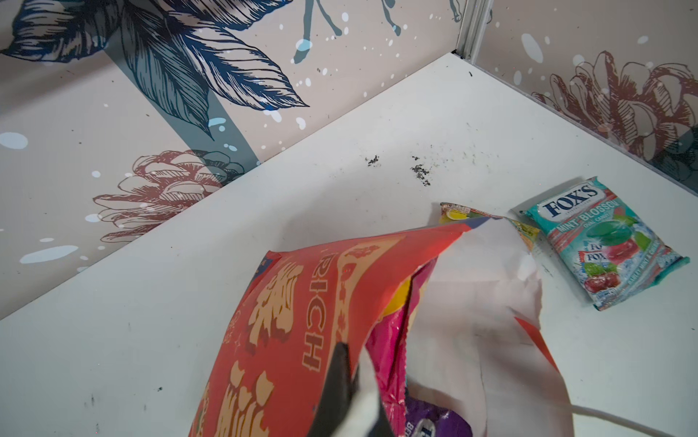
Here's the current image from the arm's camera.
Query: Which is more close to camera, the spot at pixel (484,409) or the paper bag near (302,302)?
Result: The paper bag near (302,302)
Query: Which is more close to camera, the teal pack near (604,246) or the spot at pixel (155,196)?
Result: The teal pack near (604,246)
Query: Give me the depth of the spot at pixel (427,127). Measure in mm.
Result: 494 millimeters
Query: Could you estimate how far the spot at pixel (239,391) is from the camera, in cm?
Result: 14.2 centimeters
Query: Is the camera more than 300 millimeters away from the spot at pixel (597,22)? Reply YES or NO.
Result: YES
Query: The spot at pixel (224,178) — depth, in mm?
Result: 499 millimeters
